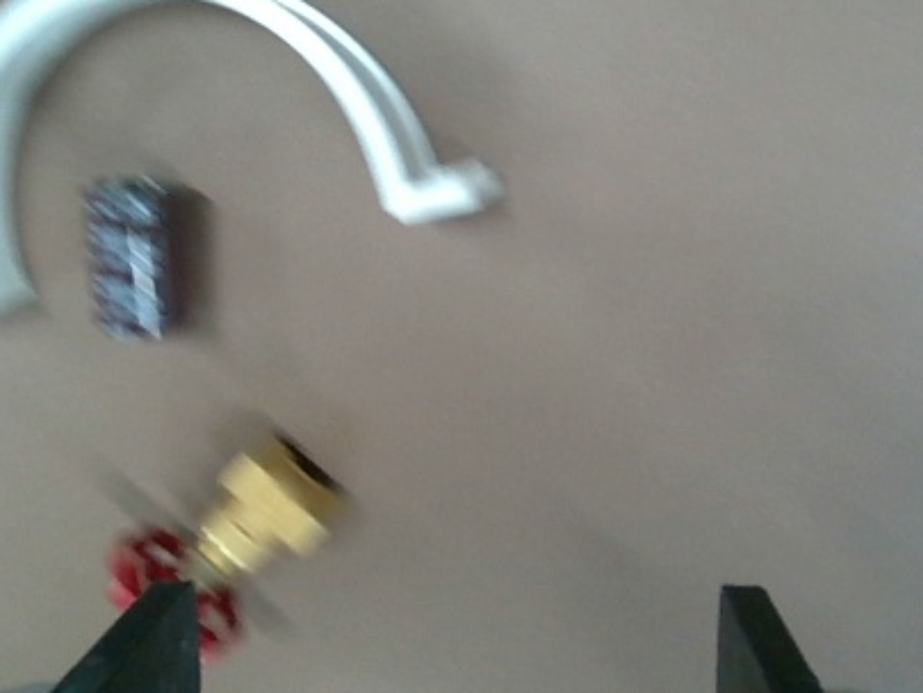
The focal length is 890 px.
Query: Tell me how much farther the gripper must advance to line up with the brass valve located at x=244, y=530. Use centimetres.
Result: Approx. 12.8 cm
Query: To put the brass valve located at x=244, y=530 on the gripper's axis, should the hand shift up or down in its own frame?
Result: Down
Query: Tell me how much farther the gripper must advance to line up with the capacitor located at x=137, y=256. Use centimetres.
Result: Approx. 11.3 cm
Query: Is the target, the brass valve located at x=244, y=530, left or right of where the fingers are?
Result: Left
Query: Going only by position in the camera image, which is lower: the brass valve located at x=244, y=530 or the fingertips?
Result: The fingertips
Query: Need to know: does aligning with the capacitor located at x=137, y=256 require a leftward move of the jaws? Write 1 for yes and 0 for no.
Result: 1
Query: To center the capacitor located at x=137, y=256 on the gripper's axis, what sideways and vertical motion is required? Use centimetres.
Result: 10.5 cm to the left and 6.6 cm up
